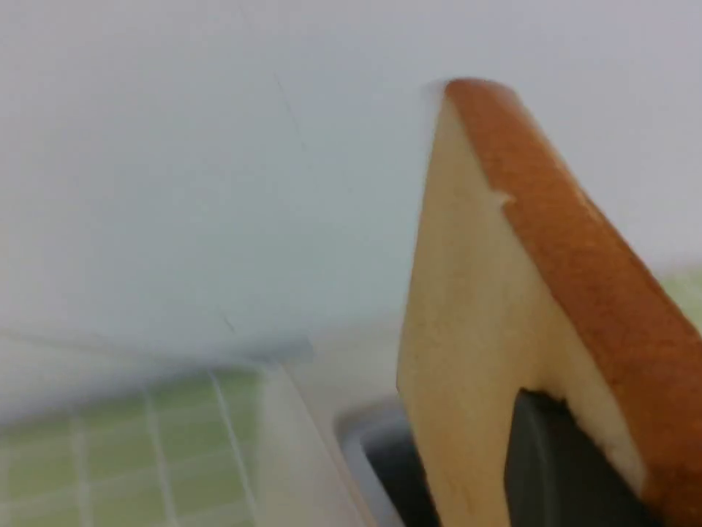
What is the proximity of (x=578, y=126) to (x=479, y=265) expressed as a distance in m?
0.412

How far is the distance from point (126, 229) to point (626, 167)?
39.4 cm

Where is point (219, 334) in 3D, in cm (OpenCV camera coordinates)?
(-10.1, 5.5, 50.3)

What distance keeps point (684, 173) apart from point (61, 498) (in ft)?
1.783

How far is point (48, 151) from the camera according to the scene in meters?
0.380

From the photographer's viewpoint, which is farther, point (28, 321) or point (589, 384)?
point (28, 321)

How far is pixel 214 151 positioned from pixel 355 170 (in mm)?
100

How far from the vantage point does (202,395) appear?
49.0 centimetres

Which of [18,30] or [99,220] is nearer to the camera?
[18,30]

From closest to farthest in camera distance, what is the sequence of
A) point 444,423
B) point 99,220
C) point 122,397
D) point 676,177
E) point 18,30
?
point 444,423, point 18,30, point 99,220, point 122,397, point 676,177

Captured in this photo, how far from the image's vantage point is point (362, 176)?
1.525 feet

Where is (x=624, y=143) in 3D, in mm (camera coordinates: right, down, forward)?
(216, -95, 532)

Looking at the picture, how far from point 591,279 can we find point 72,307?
41.4 centimetres

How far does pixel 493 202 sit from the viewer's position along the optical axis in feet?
0.410

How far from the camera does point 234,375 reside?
1.672 ft

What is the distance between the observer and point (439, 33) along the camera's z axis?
41.9 centimetres

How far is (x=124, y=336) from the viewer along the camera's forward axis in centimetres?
47.5

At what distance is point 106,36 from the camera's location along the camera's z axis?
351 mm

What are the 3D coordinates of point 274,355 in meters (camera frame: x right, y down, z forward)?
(-0.061, 0.074, 0.528)

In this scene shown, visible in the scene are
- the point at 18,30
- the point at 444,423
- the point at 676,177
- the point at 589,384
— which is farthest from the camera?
the point at 676,177

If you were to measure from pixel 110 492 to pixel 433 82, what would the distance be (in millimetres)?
338

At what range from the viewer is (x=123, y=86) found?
371 millimetres
